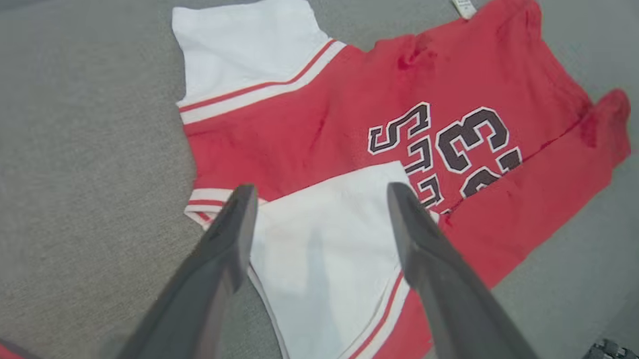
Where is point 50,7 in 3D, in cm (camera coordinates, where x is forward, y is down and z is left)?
(25.0, -13.4, 21.0)

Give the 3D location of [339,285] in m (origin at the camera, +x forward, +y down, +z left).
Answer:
(0.221, 0.071, -0.013)

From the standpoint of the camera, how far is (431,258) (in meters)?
0.078

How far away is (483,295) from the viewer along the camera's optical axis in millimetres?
68

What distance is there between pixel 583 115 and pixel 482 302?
37.6cm

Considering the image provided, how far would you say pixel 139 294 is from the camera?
0.203 metres

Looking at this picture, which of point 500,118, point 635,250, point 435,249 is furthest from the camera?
point 635,250

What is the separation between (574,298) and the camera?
0.977 ft

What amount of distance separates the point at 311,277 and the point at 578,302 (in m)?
0.265

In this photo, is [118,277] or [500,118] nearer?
[118,277]

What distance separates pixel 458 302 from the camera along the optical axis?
0.223 feet

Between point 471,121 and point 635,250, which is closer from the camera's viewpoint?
point 471,121

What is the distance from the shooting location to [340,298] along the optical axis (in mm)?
219

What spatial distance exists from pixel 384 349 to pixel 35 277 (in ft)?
0.712

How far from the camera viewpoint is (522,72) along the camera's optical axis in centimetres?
32.8

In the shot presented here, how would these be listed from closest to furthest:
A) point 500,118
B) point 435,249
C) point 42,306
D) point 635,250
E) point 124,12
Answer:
point 435,249, point 42,306, point 124,12, point 500,118, point 635,250

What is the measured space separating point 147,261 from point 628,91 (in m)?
0.579

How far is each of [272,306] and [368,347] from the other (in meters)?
0.068

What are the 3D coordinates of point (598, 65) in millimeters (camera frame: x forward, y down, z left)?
(404, -148, -364)

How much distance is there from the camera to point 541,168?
0.939 ft

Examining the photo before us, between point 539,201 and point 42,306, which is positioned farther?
point 539,201

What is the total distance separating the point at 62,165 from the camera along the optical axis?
8.38 inches

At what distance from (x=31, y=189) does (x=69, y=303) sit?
0.076 metres
